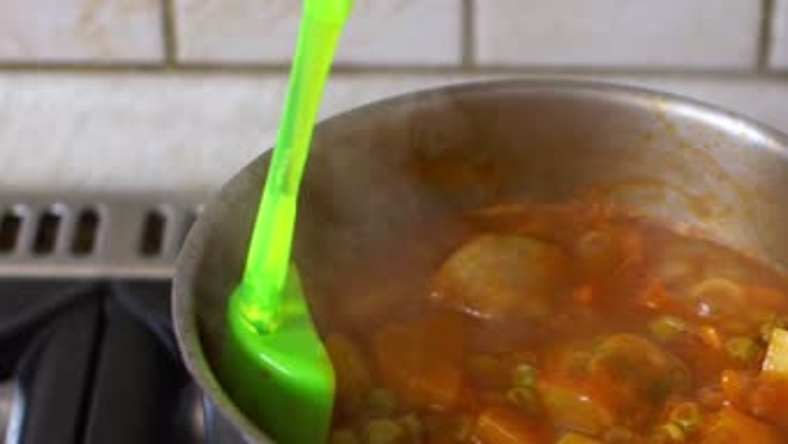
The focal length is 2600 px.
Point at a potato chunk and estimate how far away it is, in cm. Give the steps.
Location: (502, 278)
Endpoints: (433, 283), (565, 274)
Apparent size = sqrt((565 - 433)**2 + (283 - 274)**2) = 132 px
True size ~ 3.9 cm
Distance = focal length * true size / apparent size = 2600 * 3.9 / 132 = 76.8 cm
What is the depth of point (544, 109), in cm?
77.7
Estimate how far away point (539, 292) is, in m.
0.77
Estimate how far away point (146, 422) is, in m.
0.77
